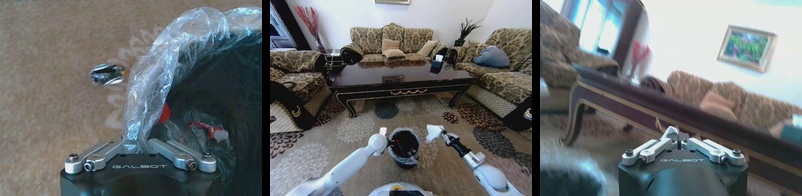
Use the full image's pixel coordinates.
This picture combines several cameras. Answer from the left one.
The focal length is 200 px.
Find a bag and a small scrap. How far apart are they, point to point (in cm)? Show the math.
Bag: at (162, 67), depth ~ 16.7 cm
Small scrap: at (107, 74), depth ~ 43.5 cm
Gap across the image ~ 6.9 cm
Depth gap = 43.5 - 16.7 = 26.8 cm
Straight-line distance = sqrt(gap across the image**2 + depth gap**2) = sqrt(6.9**2 + 26.8**2) = 27.7 cm
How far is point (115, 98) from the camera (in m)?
0.475
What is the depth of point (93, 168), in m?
0.128
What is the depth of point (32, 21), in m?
0.515
